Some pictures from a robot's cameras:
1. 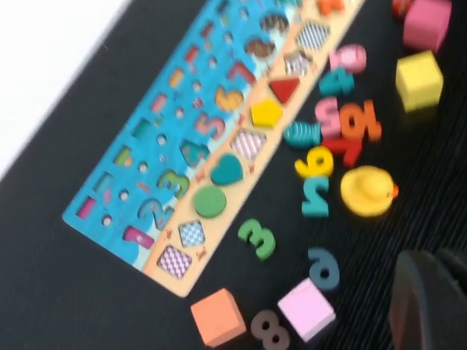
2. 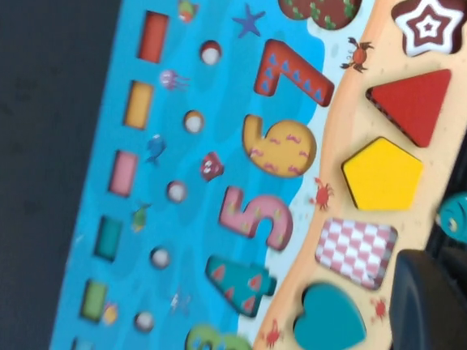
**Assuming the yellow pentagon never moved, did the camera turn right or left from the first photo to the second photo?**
left

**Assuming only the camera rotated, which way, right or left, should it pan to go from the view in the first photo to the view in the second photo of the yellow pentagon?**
left

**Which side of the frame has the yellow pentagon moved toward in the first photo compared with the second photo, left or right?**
left

